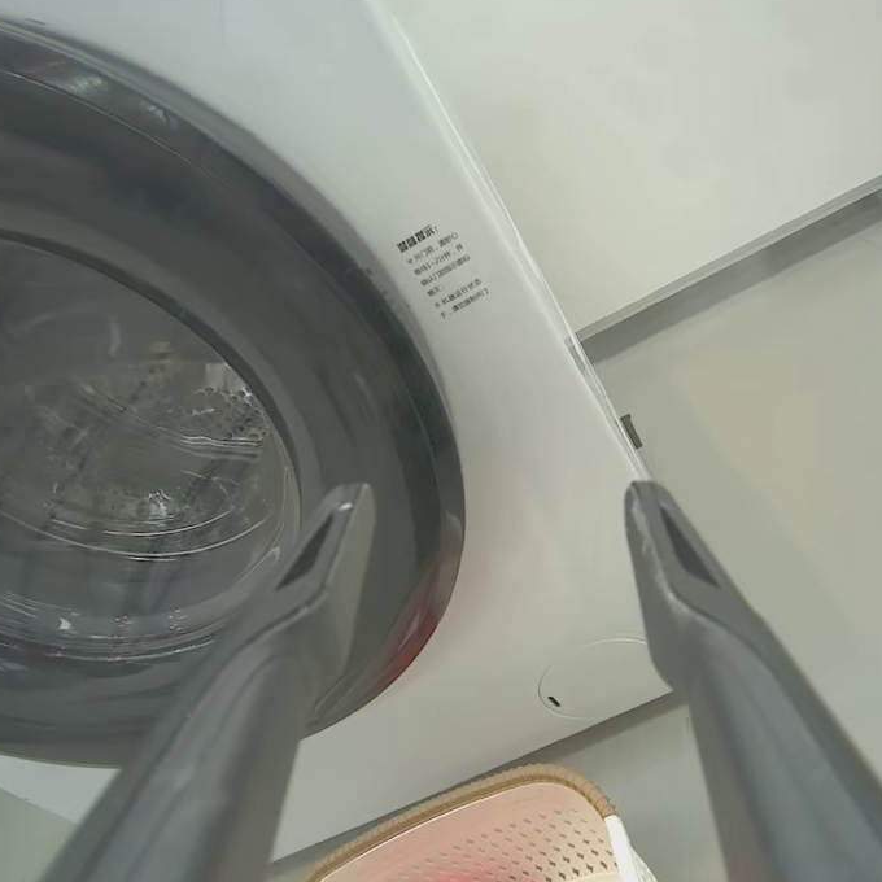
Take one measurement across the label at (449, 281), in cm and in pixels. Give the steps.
True size ≈ 4.8 cm
Endpoints: (422, 229), (464, 310)
Size in the image = √((464 - 422)² + (310 - 229)²) = 91 px
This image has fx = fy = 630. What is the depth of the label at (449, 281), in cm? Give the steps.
Depth = focal length · true size / size in the image = 630 · 4.8 / 91 = 33.2 cm
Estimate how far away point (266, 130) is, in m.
0.297
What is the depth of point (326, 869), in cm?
48.7
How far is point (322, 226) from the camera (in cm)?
30.3
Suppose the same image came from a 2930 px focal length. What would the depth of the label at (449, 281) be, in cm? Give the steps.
Depth = focal length · true size / size in the image = 2930 · 4.8 / 91 = 154.5 cm
